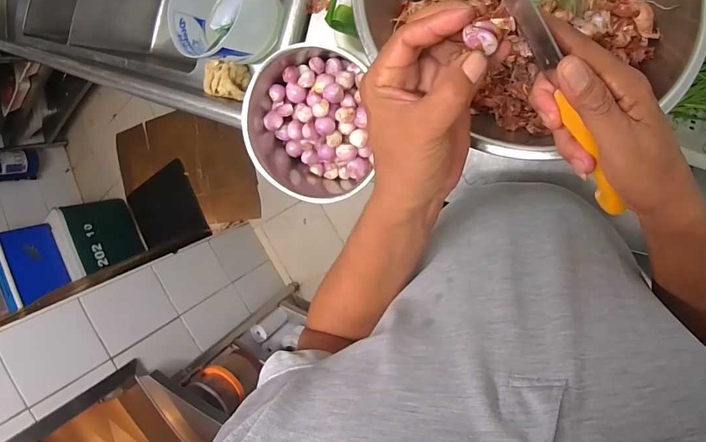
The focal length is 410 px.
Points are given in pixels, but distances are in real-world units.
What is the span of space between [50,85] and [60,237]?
0.81 m

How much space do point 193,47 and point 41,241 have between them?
1.60 metres

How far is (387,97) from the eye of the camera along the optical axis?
0.832ft

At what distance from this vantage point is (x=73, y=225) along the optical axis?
1556mm

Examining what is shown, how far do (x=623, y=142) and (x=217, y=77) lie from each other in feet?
2.10

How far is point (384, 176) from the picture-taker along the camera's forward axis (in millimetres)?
276

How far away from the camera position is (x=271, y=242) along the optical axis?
1.64m

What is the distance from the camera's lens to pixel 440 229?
1.325 feet

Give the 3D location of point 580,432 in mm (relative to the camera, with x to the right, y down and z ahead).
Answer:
(116, 120, 173)

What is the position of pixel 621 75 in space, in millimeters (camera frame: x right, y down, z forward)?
(150, -78, 180)

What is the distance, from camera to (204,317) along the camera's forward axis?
4.094 feet

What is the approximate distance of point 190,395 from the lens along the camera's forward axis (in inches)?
38.14

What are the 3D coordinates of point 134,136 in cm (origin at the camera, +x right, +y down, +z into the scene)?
(-112.7, -38.4, 181.7)

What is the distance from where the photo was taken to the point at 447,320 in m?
0.29

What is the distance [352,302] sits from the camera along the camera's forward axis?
1.229 feet

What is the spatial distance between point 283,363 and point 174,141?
1.64 metres

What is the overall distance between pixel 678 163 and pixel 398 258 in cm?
22.4

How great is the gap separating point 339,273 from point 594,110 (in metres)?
0.26
